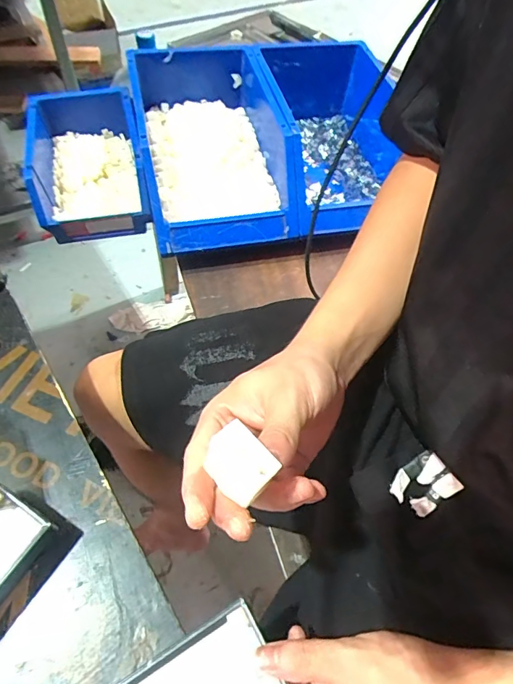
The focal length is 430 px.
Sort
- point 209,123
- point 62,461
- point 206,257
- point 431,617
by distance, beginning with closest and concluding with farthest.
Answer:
point 431,617 → point 62,461 → point 206,257 → point 209,123

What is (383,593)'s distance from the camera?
0.323 meters

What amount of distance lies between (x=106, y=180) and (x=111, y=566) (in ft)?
1.866

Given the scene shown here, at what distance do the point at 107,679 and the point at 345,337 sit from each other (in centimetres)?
27.6

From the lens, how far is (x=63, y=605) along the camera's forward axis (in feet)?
0.980

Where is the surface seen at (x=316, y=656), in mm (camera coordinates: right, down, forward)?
(36, 188, 258)

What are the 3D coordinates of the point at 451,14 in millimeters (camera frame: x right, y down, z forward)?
(133, -223, 294)

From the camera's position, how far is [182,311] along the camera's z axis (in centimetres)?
128.6

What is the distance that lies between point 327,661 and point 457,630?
10.7 cm

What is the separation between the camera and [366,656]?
25.6 centimetres

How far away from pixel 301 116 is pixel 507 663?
0.843 m

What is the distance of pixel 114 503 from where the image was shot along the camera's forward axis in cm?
33.7

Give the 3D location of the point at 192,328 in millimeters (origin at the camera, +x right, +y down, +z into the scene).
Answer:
(-72, -15, 484)

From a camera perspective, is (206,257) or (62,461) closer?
(62,461)

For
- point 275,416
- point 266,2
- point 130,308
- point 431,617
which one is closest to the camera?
point 275,416

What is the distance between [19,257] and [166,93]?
3.075ft

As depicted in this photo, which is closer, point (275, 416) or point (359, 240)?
point (275, 416)

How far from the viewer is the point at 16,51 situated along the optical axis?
1.173m

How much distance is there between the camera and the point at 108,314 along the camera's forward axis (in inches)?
50.66

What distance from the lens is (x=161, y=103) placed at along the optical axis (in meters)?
0.714

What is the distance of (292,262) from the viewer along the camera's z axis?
2.129 feet

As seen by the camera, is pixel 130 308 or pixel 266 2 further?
pixel 266 2

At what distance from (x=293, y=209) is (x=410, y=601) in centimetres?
48.5
